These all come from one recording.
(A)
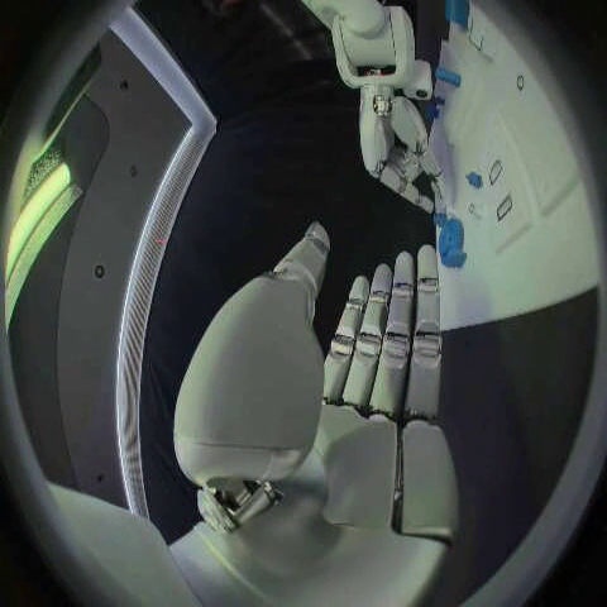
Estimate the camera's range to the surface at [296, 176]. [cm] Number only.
86.9

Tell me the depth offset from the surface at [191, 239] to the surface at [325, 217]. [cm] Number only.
-20.5

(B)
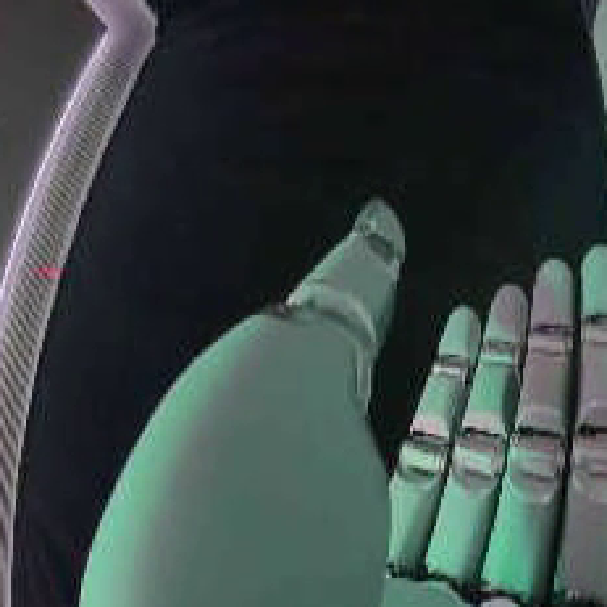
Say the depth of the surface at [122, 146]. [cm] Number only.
138.4

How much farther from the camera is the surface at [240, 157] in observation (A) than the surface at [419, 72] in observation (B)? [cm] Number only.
13.8

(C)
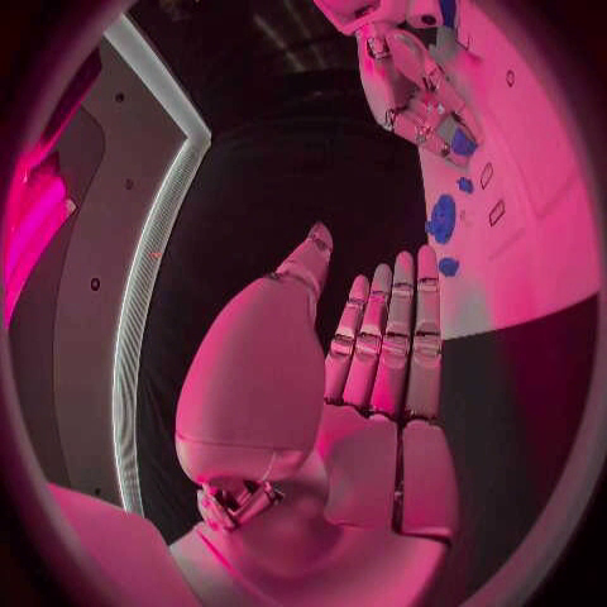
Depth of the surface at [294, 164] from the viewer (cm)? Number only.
93.2

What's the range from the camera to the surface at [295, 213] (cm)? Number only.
83.9

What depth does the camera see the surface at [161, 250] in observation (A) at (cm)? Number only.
103.4

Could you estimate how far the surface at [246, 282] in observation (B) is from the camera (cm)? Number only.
87.7

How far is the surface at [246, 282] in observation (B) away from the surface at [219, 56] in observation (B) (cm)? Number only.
88.2

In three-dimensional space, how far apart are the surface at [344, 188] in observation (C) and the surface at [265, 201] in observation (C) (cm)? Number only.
45.2

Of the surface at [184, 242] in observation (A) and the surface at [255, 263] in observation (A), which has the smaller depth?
surface at [255, 263] in observation (A)

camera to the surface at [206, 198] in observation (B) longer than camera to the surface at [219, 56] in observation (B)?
No

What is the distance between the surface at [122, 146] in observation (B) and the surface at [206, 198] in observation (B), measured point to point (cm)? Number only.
66.5

